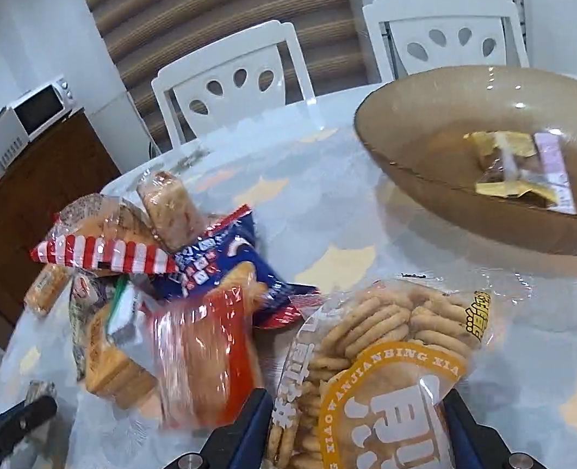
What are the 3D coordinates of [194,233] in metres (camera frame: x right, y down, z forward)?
(-0.071, -0.003, 0.248)

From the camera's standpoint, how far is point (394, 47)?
2.062ft

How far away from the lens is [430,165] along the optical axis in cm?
26.2

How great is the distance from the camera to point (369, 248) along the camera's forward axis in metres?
0.226

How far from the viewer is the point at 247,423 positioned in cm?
8.6

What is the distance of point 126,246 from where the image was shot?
0.692ft

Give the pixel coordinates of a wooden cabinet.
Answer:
[15, 208]

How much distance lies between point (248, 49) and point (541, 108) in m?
0.636

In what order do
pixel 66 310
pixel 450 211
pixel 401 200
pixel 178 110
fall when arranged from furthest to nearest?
pixel 178 110 > pixel 66 310 > pixel 401 200 > pixel 450 211

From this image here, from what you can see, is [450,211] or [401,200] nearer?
[450,211]

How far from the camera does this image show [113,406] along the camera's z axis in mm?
204

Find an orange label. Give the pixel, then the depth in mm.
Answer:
(379, 387), 82 mm

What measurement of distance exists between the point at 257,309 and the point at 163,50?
1.838 metres

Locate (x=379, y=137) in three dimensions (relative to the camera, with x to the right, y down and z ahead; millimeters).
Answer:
(67, -78, 247)

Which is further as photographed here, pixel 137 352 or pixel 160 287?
pixel 160 287

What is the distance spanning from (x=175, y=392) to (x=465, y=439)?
13.4cm

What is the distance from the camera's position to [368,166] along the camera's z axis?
1.004 feet

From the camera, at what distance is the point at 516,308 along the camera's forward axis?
153 millimetres

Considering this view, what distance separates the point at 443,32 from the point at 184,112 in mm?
623
